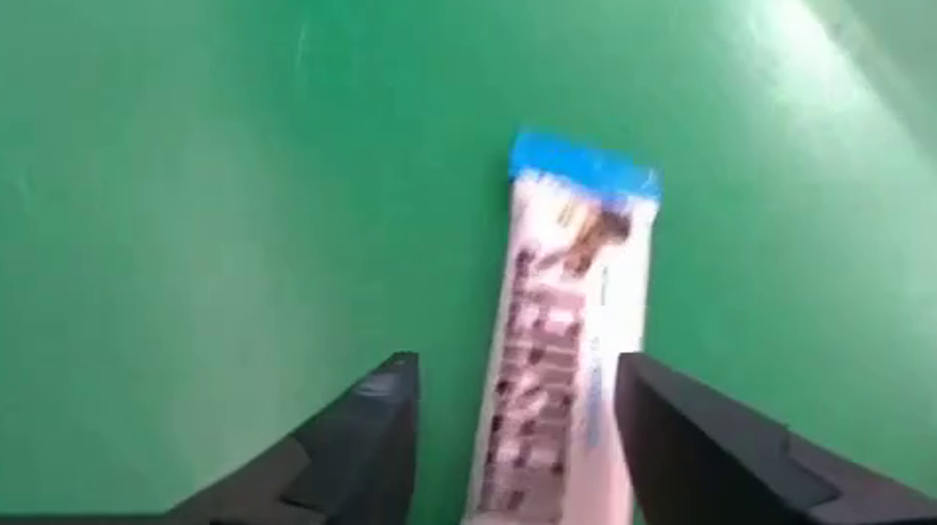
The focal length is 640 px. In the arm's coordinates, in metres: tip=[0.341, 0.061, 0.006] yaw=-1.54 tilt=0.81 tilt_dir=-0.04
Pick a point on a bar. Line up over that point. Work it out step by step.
Bar: pixel (557, 371)
Going straight down, the gripper lands at: (527, 403)
Offset right in the image ≈ 0.005 m
Offset up in the image ≈ 0.006 m
Image right, in the arm's axes = (cos(yaw), sin(yaw)) = (cos(-1.54), sin(-1.54)) = (0.031, -1.000)
Image up, in the arm's axes = (-sin(yaw), cos(yaw)) = (1.000, 0.031)
Move = offset right * image right + offset up * image up = 0.005 * (0.031, -1.000) + 0.006 * (1.000, 0.031) = (0.006, -0.005) m
Target = tip + move = (0.341, 0.061) + (0.006, -0.005) = (0.347, 0.056) m
Distance to move = sqrt(0.006^2 + (-0.005)^2) = 0.008 m
Lined up before the move (within 0.02 m)? 0.008 < 0.02, so yes
